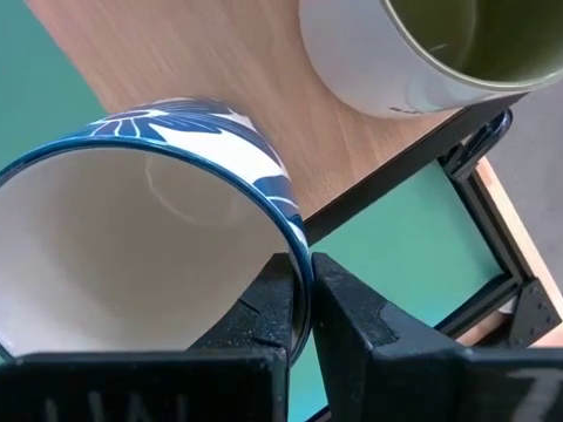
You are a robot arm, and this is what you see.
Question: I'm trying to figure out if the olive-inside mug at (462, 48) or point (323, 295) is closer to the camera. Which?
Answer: point (323, 295)

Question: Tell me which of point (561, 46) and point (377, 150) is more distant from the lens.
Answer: point (377, 150)

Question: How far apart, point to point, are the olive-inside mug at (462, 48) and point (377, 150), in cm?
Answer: 6.8 centimeters

